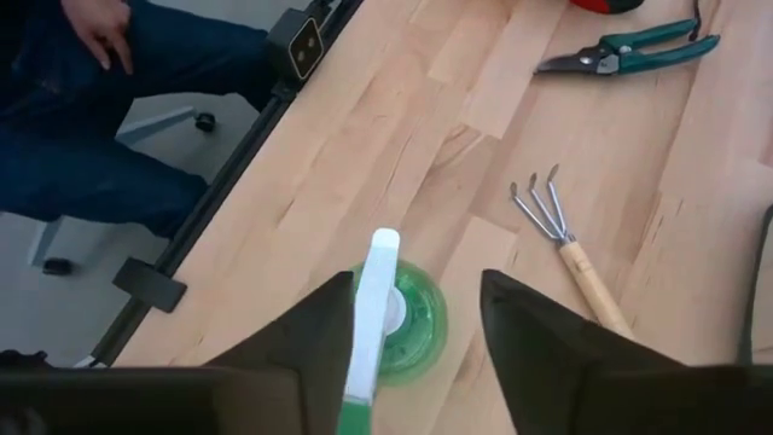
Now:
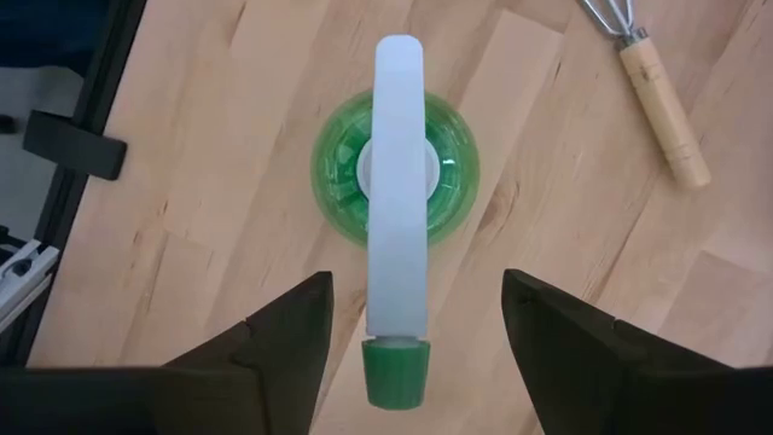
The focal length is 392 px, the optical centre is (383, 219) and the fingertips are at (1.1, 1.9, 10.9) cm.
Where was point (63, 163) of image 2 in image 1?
[136, 296]
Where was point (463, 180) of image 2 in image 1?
[434, 331]
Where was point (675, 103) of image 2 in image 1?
[603, 289]
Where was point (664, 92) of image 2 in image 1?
[594, 281]
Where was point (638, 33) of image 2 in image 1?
[569, 237]
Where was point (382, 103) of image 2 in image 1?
[368, 270]
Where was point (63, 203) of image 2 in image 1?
[123, 327]
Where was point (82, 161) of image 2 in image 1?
[151, 295]
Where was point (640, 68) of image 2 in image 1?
[573, 262]
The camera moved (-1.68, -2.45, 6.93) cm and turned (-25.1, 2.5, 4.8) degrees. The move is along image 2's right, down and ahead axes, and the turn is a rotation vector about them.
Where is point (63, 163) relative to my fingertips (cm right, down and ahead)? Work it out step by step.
Match in image 1: (136, 296)
Lens distortion: small
Corrected for the turn = (136, 296) rotated by (25.1, -2.5, -4.8) degrees = (112, 143)
Shift in x = 112 − 63 = 49 px
Pixels from centre = 112 − 383 = -271 px
Depth = (focal length × move right − pixels from centre × move ahead) ÷ shift = (392 × (-1.68) − (-271) × 6.93) ÷ 49 = (-658.56 − (-1878.03)) ÷ 49 = 1219.47 ÷ 49 = 24.9 cm
Right of the camera ≈ -20.6 cm
Down from the camera ≈ -3.6 cm
Offset = (right, down, depth) − fingertips = (-20.6, -3.6, 24.9) − (1.1, 1.9, 10.9) = (-21.7, -5.5, 14.0) cm
Between the fingers? no
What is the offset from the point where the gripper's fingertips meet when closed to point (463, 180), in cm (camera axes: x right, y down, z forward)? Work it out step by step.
Match in image 1: (434, 331)
Lens distortion: small
Corrected for the turn = (434, 331) rotated by (25.1, -2.5, -4.8) degrees = (417, 152)
Shift in x = 417 − 463 = -46 px
Pixels from centre = 417 − 383 = 34 px
Depth = (focal length × move right − pixels from centre × move ahead) ÷ shift = (392 × (-1.68) − 34 × 6.93) ÷ (-46) = (-658.56 − 235.62) ÷ (-46) = -894.18 ÷ (-46) = 19.4 cm
Right of the camera = (x − centre x) × depth ÷ focal length = (463 − 383) × 19.4 ÷ 392 = 4.0 cm
Down from the camera = (y − centre y) × depth ÷ focal length = (180 − 219) × 19.4 ÷ 392 = -1.9 cm
Offset = (right, down, depth) − fingertips = (4.0, -1.9, 19.4) − (1.1, 1.9, 10.9) = (2.9, -3.8, 8.5) cm
Between the fingers? no
